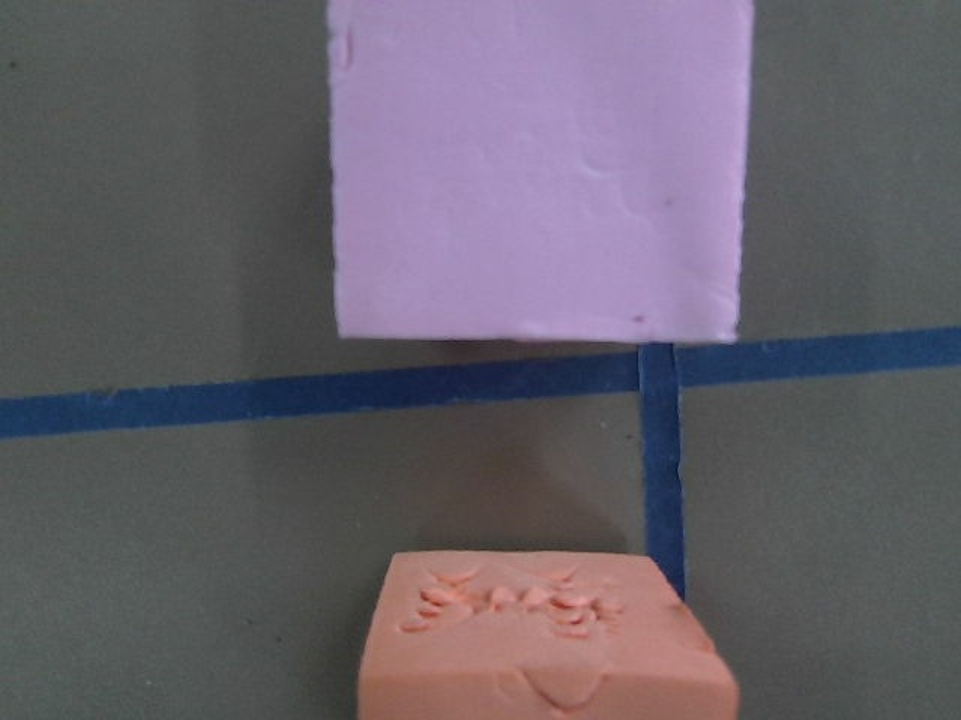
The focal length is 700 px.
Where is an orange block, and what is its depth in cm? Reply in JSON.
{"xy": [548, 645], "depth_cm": 12.1}
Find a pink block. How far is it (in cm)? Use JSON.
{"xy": [542, 165], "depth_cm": 10.5}
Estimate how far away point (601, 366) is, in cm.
16.9
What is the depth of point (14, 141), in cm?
15.8
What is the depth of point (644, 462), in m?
0.172
